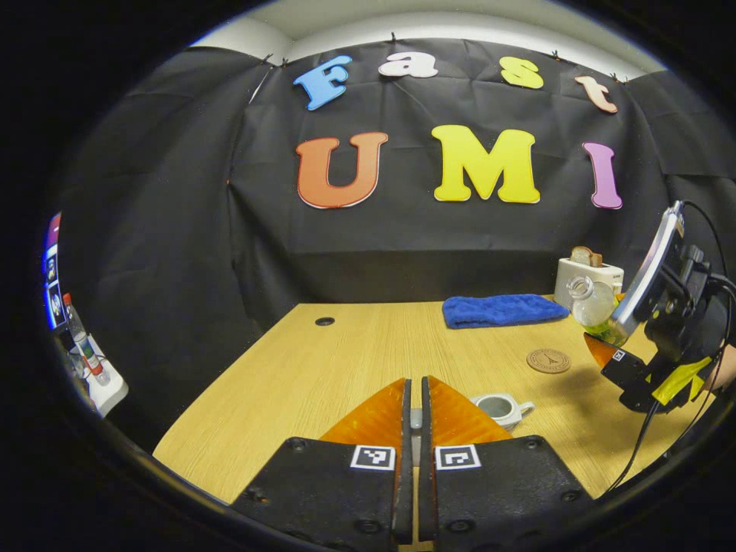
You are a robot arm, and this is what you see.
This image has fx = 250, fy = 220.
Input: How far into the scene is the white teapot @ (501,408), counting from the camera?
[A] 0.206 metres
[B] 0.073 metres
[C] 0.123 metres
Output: [A]
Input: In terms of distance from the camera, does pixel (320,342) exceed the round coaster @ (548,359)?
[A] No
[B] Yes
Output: [B]
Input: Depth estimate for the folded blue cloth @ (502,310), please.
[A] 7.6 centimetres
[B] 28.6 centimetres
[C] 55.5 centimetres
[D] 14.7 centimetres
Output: [C]
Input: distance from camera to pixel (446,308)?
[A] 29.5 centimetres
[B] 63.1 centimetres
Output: [B]
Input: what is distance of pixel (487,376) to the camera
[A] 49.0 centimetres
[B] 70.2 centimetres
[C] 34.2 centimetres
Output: [C]
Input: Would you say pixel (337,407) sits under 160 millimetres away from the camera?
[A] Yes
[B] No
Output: [B]
